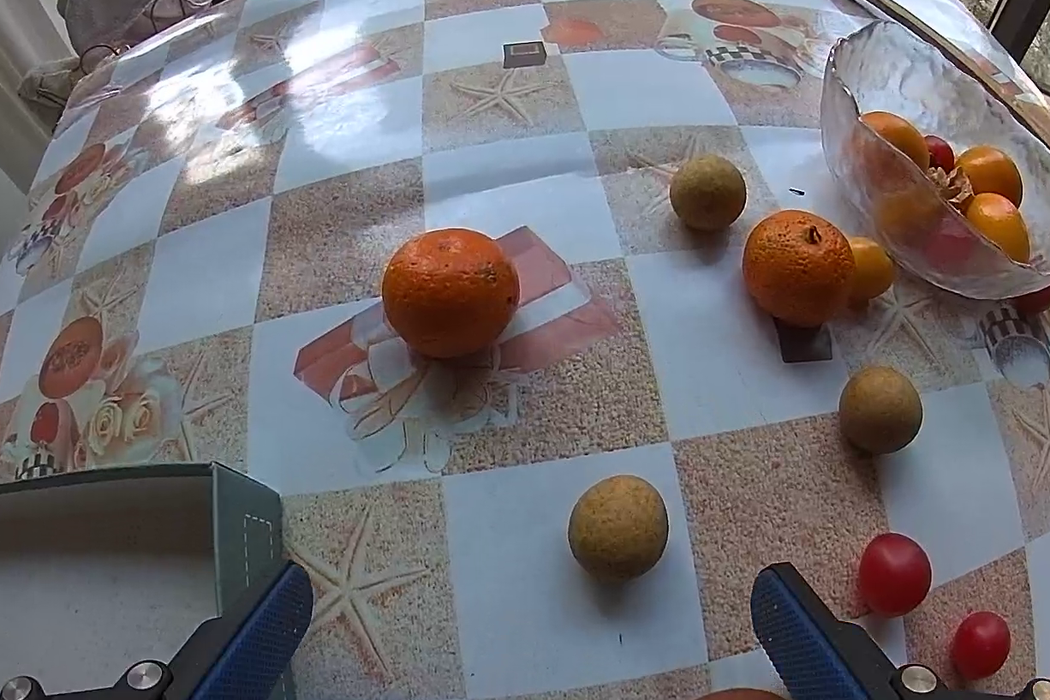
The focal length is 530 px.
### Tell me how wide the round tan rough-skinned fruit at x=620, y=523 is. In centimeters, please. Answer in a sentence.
The round tan rough-skinned fruit at x=620, y=523 is roughly 2.5 centimeters across.

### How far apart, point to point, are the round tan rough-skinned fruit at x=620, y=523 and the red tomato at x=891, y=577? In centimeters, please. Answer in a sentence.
A straight line from the round tan rough-skinned fruit at x=620, y=523 to the red tomato at x=891, y=577 would be 7.8 centimeters long.

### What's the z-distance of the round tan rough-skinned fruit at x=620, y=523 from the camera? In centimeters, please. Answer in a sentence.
From where the picture was taken, the round tan rough-skinned fruit at x=620, y=523 is about 12.1 centimeters away.

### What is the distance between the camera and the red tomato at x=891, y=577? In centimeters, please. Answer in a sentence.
From where the picture was taken, the red tomato at x=891, y=577 is about 11.2 centimeters away.

